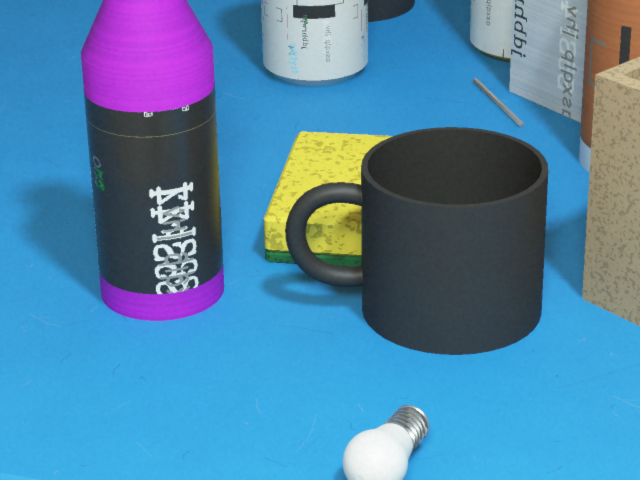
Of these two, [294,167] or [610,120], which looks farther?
[294,167]

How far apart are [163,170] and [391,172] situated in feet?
0.381

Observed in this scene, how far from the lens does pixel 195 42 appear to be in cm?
82.9

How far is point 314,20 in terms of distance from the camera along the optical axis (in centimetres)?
110.8

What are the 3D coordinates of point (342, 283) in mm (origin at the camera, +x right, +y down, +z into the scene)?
(11, 21, 872)

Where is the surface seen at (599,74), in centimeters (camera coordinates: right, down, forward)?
(13.0, -7.7, 83.4)

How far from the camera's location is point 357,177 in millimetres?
956

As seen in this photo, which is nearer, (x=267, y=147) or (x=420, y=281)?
(x=420, y=281)

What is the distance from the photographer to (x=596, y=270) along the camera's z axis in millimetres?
875

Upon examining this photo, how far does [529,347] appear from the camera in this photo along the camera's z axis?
33.45 inches

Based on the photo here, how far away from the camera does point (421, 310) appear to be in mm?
838

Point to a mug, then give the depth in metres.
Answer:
[441, 250], 0.820 metres

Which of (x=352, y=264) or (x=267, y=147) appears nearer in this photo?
(x=352, y=264)

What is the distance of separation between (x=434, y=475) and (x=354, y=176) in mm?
240

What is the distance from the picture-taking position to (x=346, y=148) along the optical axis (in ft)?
3.243

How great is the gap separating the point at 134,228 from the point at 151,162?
0.037m

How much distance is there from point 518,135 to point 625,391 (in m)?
0.281

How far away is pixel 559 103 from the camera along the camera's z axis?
1.085 meters
